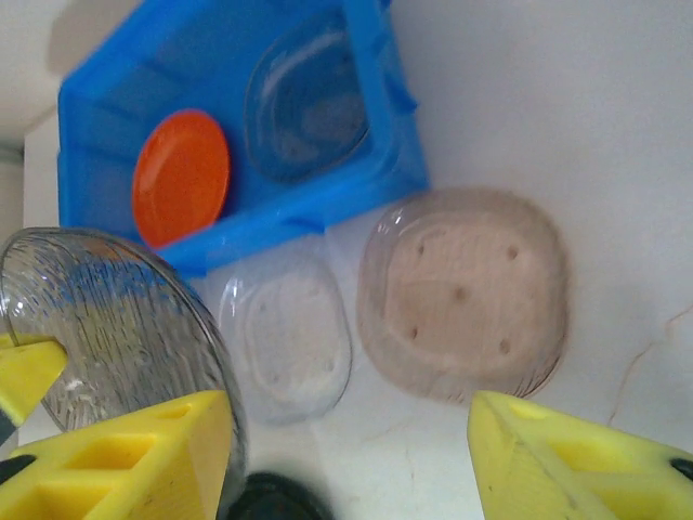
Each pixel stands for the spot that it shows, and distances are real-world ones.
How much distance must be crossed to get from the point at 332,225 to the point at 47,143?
0.592 metres

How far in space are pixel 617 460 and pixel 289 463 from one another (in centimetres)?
34.5

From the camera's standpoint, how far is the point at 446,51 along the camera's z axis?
32.1cm

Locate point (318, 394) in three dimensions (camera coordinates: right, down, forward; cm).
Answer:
(-2.1, 11.3, 35.7)

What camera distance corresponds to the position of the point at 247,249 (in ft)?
1.269

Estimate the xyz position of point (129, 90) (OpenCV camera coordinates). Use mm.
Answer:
(-238, -188, 468)

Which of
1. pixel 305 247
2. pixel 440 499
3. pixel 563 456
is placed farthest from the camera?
pixel 305 247

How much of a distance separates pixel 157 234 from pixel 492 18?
0.376 m

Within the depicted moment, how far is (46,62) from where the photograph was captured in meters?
0.579

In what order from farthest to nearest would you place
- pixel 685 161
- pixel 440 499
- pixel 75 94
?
1. pixel 75 94
2. pixel 440 499
3. pixel 685 161

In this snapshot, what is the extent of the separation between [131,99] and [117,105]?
0.021m

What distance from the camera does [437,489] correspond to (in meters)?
0.297

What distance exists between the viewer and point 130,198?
1.598 ft

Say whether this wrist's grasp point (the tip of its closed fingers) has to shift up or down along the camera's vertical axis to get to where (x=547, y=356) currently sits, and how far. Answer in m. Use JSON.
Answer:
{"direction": "down", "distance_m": 0.027}

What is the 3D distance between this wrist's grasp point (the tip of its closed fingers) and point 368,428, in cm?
25.5

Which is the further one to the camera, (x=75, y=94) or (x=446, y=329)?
(x=75, y=94)

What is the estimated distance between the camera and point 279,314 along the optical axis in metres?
0.387

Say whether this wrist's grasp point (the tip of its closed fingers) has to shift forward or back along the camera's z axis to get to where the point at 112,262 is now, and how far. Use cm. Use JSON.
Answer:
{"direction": "forward", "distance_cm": 9.9}

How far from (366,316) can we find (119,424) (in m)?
0.271

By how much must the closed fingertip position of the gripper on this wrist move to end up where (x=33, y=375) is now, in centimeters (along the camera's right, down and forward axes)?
(-15.9, 2.5, 11.9)

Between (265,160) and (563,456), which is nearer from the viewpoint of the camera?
(563,456)

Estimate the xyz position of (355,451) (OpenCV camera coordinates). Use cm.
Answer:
(0.9, 15.1, 33.4)

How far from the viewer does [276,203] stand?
0.271 m

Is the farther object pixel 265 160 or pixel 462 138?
pixel 265 160

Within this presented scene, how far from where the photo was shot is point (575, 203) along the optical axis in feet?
0.870

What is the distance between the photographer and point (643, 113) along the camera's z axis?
0.819 ft

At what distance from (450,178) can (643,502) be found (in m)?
0.272
